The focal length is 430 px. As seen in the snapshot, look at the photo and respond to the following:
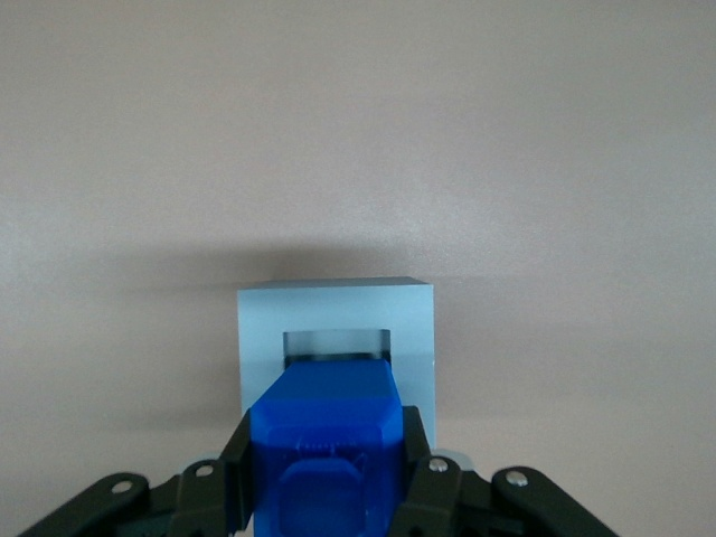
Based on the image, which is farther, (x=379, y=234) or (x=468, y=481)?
(x=379, y=234)

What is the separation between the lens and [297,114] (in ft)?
0.898

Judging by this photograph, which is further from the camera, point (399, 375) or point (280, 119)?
point (280, 119)

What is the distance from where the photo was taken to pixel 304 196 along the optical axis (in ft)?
0.902

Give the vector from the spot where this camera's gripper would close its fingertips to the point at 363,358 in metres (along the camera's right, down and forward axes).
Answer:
(0.010, -0.011, 0.049)

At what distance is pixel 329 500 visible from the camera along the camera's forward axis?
4.63 inches

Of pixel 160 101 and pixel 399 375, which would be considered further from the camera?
pixel 160 101

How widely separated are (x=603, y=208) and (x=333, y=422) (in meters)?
0.243

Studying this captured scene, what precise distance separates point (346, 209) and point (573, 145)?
0.154 m

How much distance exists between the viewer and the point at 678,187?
282 millimetres

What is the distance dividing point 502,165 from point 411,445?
21.1 cm

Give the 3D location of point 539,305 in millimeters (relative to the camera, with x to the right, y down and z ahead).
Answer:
(115, 24, 281)

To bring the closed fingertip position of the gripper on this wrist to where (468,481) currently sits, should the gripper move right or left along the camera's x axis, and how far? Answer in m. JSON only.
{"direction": "right", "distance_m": 0.036}

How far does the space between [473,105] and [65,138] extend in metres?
0.261

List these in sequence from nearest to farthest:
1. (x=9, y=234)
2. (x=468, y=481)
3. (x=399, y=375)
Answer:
(x=468, y=481)
(x=399, y=375)
(x=9, y=234)

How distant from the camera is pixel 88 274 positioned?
0.272m

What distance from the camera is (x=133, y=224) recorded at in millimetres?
272

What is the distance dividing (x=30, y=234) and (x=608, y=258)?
14.65 inches

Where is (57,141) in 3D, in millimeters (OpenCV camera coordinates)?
(-193, -81, 270)

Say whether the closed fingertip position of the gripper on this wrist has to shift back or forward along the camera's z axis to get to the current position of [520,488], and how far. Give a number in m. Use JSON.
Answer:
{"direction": "back", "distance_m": 0.060}

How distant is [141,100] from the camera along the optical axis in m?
0.271

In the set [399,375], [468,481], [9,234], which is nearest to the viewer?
[468,481]

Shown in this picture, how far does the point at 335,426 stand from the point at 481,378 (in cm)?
18.1

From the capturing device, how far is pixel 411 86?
27.5cm

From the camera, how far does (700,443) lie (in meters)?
0.286

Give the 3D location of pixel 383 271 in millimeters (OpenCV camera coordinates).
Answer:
(13, 1, 278)

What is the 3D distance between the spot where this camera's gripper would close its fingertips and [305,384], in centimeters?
1.6
